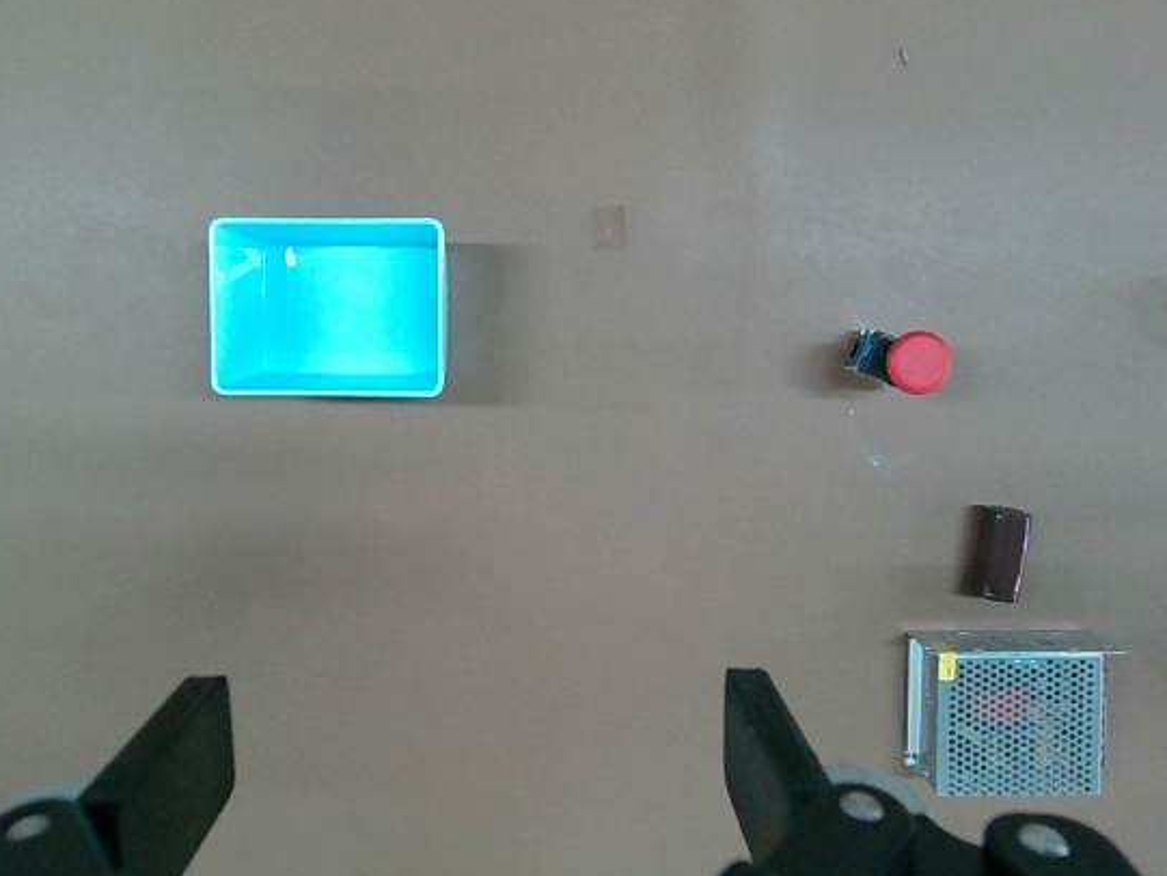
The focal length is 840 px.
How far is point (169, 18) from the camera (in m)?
0.572
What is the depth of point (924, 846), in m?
0.100
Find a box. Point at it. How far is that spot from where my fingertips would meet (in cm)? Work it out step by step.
Where the fingertips would meet: pixel (482, 692), depth: about 16.4 cm
Box: pixel (328, 307), depth: about 58.2 cm
Forward = object depth - fingertip depth = 58.2 - 16.4 = 41.8 cm
Right of the fingertips: about -13.3 cm
Down from the fingertips: about -11.0 cm
Distance = sqrt(forward^2 + right^2 + down^2) = sqrt(41.8^2 + (-13.3)^2 + (-11.0)^2) = 45.2 cm
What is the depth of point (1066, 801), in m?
0.591
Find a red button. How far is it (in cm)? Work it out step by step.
Location: (920, 357)
Opposite edges: (887, 362), (952, 362)
Apparent span = 952 - 887 = 65 px
Actual span: about 4.0 cm
Distance from the camera = focal length * actual span / apparent span = 840 * 4.0 / 65 = 51.7 cm
